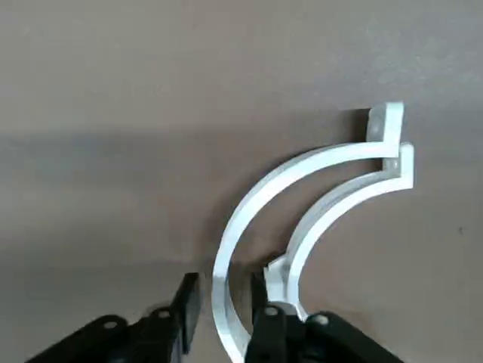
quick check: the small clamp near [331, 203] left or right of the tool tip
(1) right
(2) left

(1) right

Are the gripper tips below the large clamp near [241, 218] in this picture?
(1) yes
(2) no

(1) yes

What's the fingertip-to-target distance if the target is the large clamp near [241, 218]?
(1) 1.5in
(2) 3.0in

(1) 1.5in

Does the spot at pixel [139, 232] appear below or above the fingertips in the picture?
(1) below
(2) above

(2) above

